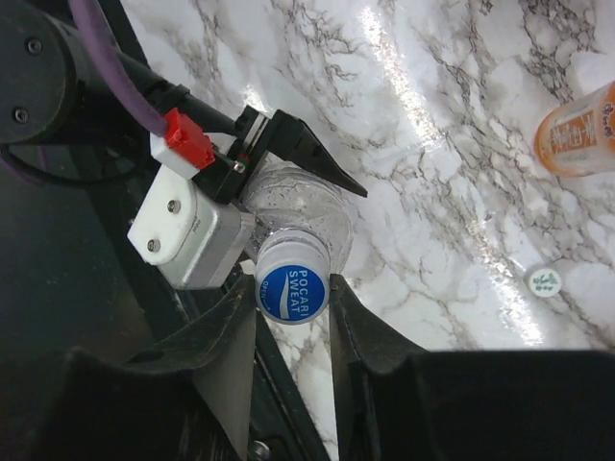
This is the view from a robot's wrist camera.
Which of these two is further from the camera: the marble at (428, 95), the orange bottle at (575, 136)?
The marble
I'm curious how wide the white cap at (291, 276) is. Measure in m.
~0.027 m
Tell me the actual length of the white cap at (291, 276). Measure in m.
~0.038 m
